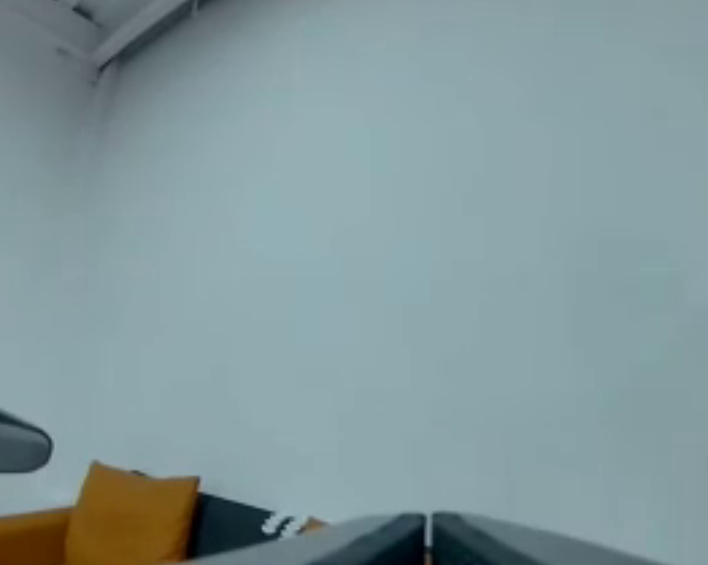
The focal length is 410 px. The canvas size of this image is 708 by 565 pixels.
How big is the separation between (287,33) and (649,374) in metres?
1.57

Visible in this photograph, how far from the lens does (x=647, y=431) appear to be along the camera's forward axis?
1.954 ft

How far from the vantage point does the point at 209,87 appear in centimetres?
160.5

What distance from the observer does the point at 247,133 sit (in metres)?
1.38

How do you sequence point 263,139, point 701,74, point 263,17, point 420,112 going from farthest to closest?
point 263,17 > point 263,139 > point 420,112 > point 701,74

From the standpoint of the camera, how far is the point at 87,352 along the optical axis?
5.718 feet

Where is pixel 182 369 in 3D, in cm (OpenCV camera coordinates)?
(-57.1, 27.7, 132.0)

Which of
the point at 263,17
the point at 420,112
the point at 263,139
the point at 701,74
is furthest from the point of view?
the point at 263,17

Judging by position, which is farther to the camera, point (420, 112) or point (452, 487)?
point (420, 112)

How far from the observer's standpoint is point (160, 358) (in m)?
1.40

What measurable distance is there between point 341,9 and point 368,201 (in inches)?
30.58

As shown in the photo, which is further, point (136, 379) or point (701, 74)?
point (136, 379)

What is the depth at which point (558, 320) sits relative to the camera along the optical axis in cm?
73.2

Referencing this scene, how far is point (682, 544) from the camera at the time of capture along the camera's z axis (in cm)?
50.7

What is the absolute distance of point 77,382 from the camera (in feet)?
5.73

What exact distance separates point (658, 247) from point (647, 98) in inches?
13.75

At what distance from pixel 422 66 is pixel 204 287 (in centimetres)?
94.4

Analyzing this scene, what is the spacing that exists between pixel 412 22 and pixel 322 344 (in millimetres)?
962

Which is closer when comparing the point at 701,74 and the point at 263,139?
the point at 701,74

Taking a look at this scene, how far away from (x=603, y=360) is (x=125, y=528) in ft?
4.41

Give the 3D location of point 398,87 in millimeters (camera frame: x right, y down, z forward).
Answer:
(109, -538, 1069)

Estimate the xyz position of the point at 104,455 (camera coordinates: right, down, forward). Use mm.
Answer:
(-1066, 695, 1548)

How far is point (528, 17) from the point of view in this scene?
903 mm
